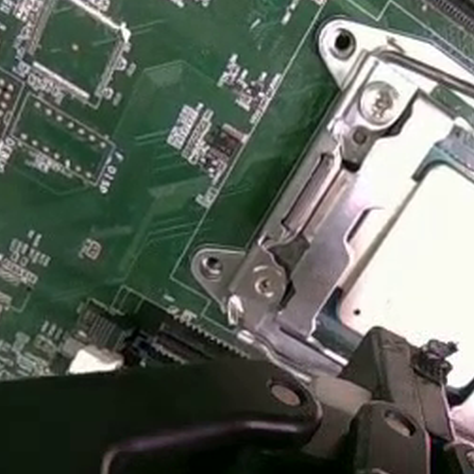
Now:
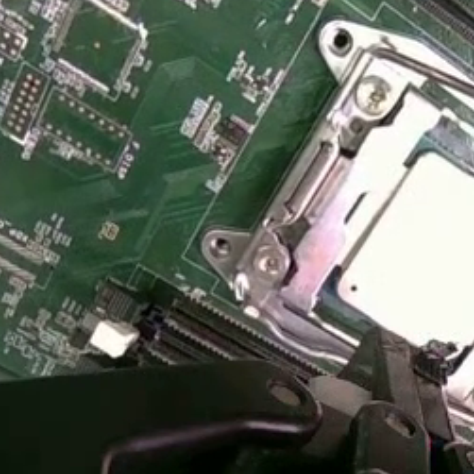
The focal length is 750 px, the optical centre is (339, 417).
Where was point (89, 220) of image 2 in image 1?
[69, 237]
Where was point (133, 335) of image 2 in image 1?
[116, 362]
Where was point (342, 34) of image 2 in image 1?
[344, 36]
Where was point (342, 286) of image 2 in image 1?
[344, 309]
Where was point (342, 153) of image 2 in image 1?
[345, 166]
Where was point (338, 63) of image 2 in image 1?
[340, 67]
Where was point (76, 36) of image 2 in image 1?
[52, 38]
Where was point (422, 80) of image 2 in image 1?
[432, 85]
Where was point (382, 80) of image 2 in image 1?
[388, 85]
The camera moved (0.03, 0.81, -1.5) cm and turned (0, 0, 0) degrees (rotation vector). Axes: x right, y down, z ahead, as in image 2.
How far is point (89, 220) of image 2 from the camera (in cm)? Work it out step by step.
In image 1: (69, 237)
Lens distortion: small
Corrected for the turn = (69, 237) rotated by (0, 0, 0) degrees = (69, 237)
Disparity in x = 69 - 89 = -20 px
Pixels from centre = 69 - 339 = -270 px
Depth = (focal length * move right - pixels from centre * move ahead) / disparity = (750 * 0.03 - (-270) * (-1.5)) / (-20) = (22.5 - 405) / (-20) = -382.5 / (-20) = 19.1 cm
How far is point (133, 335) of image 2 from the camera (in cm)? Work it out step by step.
In image 1: (116, 362)
Lens distortion: small
Corrected for the turn = (116, 362) rotated by (0, 0, 0) degrees = (116, 362)
Disparity in y = 362 - 335 = 27 px
Pixels from centre = 362 - 417 = -55 px
Depth = (focal length * move down - pixels from centre * move ahead) / disparity = (750 * 0.81 - (-55) * (-1.5)) / 27 = (607.5 - 82.5) / 27 = 525 / 27 = 19.4 cm
